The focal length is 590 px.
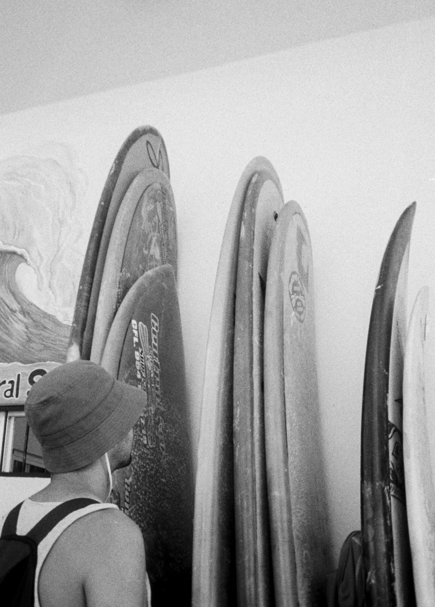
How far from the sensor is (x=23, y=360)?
6.04 ft

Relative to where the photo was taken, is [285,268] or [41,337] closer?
[285,268]

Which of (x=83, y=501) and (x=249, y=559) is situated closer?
(x=83, y=501)

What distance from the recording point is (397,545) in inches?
38.3

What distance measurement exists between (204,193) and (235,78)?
0.44 meters

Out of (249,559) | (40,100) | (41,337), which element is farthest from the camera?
(40,100)

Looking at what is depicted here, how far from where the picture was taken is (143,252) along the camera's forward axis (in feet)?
4.98

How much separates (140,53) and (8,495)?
1503mm

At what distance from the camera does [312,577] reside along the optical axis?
1146 millimetres

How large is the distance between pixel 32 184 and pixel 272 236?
1140 millimetres

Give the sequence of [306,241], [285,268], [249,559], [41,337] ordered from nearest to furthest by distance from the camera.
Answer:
[249,559] < [285,268] < [306,241] < [41,337]

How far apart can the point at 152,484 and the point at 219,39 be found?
4.75 feet

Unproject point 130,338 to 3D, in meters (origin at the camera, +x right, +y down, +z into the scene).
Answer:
(-0.20, 0.08, 1.34)

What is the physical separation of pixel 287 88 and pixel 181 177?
1.50ft

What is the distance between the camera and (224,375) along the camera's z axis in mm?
1133

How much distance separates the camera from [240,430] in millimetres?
1059

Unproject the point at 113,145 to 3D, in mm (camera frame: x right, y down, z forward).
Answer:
(-376, -574, 2127)

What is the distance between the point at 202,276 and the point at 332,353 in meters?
0.48

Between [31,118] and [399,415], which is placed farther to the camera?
[31,118]

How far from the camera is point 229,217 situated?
1284mm

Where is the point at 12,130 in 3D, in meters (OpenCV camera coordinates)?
(-0.80, -0.67, 2.29)

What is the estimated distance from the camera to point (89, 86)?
2209mm

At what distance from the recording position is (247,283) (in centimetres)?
118
